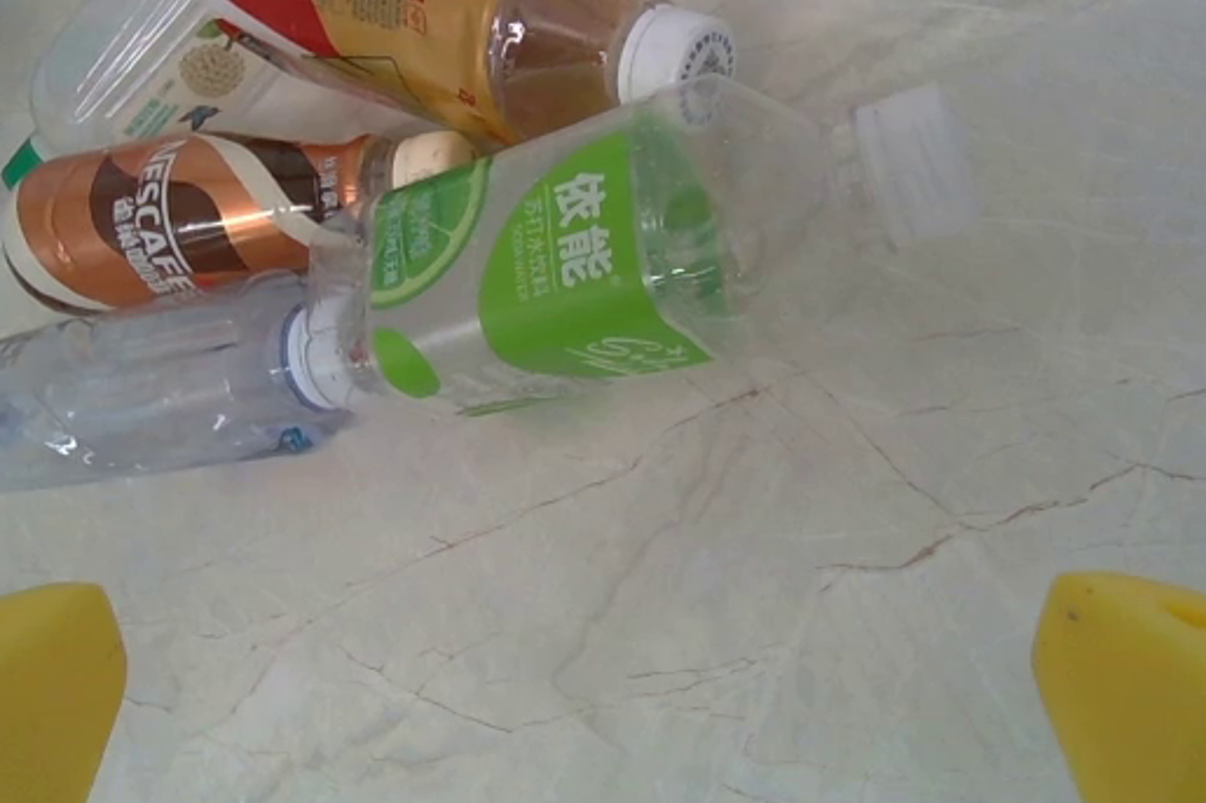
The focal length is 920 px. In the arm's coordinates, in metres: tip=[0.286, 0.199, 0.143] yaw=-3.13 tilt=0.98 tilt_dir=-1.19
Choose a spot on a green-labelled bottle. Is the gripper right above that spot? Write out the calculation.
Green-labelled bottle: pixel (572, 265)
Where the gripper would land: (862, 661)
Error right in the picture ≈ -0.037 m
Error up in the picture ≈ 0.079 m
Picture right, in the arm's axes = (cos(yaw), sin(yaw)) = (cos(-3.13), sin(-3.13)) = (-1.000, -0.012)
Picture up, in the arm's axes = (-sin(yaw), cos(yaw)) = (0.012, -1.000)
Move = error right × picture right + error up × picture up = -0.037 × (-1.000, -0.012) + 0.079 × (0.012, -1.000) = (0.038, -0.079) m
New position = tip + move = (0.286, 0.199) + (0.038, -0.079) = (0.324, 0.120) m
Length of the move = √(0.038² + (-0.079)²) = 0.088 m
Lined up (within 0.02 m)? 0.088 ≥ 0.02, so no
